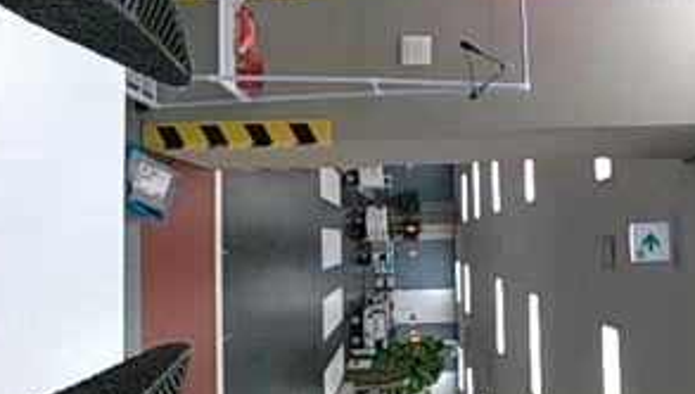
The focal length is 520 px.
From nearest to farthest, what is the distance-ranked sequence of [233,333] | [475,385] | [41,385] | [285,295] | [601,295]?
[41,385], [233,333], [601,295], [285,295], [475,385]

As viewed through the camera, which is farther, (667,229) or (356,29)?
(667,229)

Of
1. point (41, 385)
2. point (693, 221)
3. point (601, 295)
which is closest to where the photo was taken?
point (41, 385)

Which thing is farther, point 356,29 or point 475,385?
point 475,385

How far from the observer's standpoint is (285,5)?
2226 millimetres

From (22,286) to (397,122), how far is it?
1.799 meters

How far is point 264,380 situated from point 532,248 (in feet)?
12.497

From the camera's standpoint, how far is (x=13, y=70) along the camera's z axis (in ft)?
1.388

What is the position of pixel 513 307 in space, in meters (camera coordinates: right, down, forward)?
(2.455, 1.629, 7.342)

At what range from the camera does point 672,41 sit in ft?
6.553

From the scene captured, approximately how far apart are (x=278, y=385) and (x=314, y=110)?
123.54 inches

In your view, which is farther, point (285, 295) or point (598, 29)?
point (285, 295)

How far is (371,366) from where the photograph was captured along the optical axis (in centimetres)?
899.8

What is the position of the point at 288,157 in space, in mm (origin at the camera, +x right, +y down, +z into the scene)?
(-284, -191, 2571)

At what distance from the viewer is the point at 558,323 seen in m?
5.203

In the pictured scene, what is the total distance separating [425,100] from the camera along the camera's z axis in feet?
6.912

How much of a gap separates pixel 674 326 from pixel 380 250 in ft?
24.620

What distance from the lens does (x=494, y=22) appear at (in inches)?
82.82

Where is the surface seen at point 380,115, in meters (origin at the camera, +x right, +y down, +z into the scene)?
(0.142, -0.336, 2.128)

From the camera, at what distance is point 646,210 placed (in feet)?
10.518

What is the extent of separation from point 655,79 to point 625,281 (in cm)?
205.2

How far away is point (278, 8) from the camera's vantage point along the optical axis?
2229 millimetres

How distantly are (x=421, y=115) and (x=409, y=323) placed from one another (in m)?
8.620
